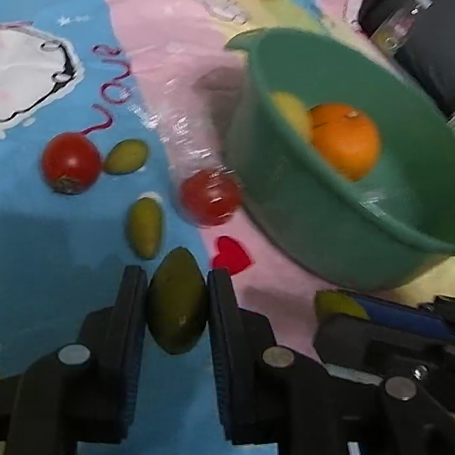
The shiny red tomato at pixel (69, 156) measures 0.030 metres across.
The round green bowl lies at roughly 0.175 metres from the camera.
The shiny red tomato at pixel (69, 156) is at a depth of 0.193 metres.
